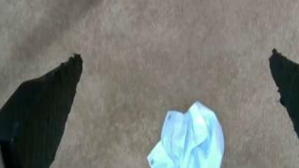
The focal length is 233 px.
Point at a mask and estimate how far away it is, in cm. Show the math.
Pixel: (189, 157)
Endpoints: (150, 167), (224, 146)
Size in pixels = sqrt((224 - 150)**2 + (167 - 146)**2) = 77 px
True size ~ 11.3 cm
Depth = focal length * true size / size in pixels = 233 * 11.3 / 77 = 34.2 cm
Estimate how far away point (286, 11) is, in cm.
31.0
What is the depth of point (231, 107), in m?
0.322
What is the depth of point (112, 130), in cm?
38.9
